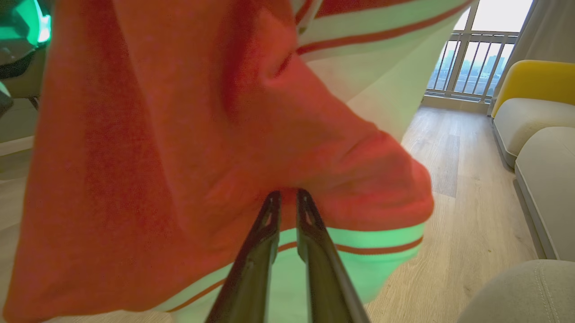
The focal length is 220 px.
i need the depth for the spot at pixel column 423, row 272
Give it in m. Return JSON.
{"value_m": 0.726}

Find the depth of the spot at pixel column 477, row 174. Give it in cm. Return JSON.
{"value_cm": 135.7}

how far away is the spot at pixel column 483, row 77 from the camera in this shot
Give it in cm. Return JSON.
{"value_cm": 289.3}

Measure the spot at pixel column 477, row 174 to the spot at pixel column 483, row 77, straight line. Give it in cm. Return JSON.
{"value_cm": 241.2}

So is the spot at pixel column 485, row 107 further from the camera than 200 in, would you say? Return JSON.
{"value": false}

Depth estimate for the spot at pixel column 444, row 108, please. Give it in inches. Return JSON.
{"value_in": 120.5}

